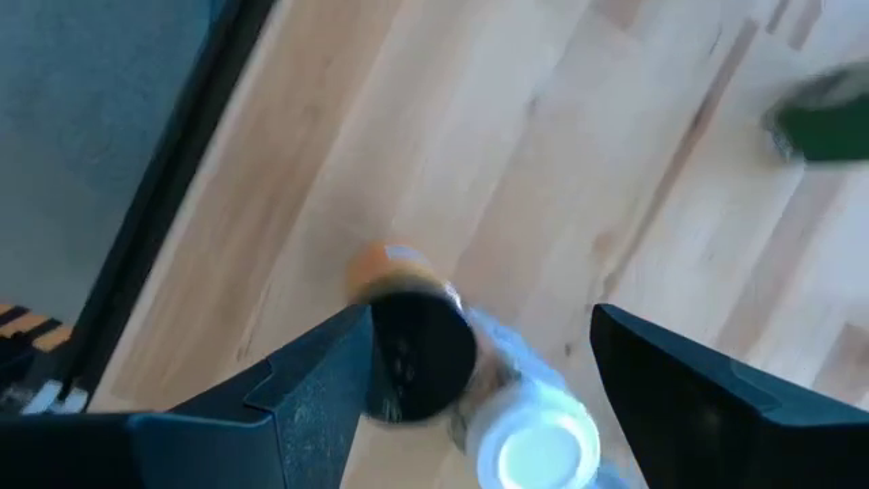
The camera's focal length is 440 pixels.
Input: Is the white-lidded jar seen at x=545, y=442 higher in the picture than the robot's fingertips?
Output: No.
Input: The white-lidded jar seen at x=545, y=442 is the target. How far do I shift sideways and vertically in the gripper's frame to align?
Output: Right by 25 mm, then down by 61 mm.
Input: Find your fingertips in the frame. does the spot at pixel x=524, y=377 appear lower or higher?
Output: Lower.
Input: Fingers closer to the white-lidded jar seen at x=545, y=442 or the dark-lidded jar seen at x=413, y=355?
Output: The dark-lidded jar.
